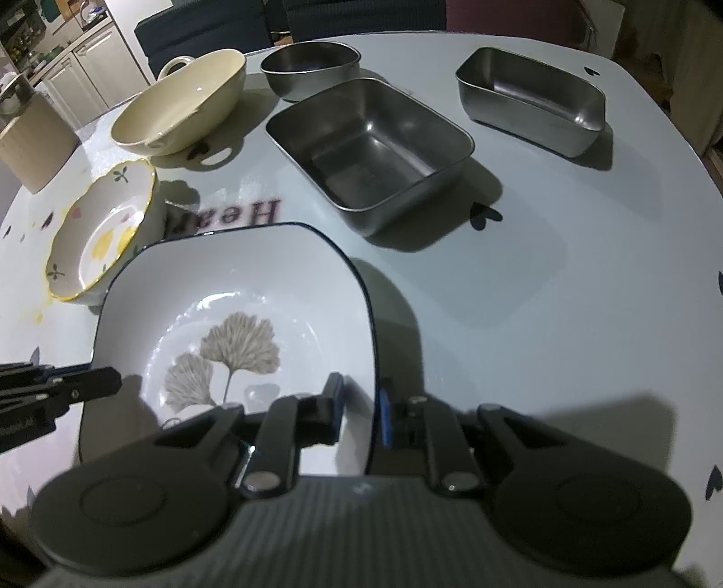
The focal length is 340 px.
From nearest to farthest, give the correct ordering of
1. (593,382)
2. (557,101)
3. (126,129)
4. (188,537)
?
(188,537) → (593,382) → (557,101) → (126,129)

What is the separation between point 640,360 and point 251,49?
964 millimetres

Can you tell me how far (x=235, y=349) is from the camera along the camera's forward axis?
0.20m

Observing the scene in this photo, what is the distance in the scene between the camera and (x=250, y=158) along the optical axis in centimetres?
26.4

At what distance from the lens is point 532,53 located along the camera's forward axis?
0.30m

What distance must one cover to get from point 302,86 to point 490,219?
8.48 inches

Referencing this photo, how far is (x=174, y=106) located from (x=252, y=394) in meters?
0.40

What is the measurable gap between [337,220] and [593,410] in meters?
0.20

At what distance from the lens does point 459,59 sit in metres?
0.30

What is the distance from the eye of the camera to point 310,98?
22.6 cm

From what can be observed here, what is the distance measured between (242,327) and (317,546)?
177mm

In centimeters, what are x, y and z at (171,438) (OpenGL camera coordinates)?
(-4.7, -3.2, -6.7)

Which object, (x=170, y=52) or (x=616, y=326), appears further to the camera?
(x=170, y=52)

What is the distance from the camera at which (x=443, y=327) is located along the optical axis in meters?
0.19

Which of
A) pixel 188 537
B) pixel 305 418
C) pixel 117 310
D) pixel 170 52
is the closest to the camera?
pixel 188 537

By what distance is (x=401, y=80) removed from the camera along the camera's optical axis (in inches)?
11.31

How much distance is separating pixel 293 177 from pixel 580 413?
26.0 centimetres

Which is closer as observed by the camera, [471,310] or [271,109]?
[471,310]

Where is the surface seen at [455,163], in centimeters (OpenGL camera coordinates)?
(5.5, 8.7, -18.4)

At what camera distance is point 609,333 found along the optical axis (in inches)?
6.71

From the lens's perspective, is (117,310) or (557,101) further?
(557,101)

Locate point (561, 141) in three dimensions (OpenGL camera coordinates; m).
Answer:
(0.156, 0.133, -0.209)

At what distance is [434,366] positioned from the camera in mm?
180
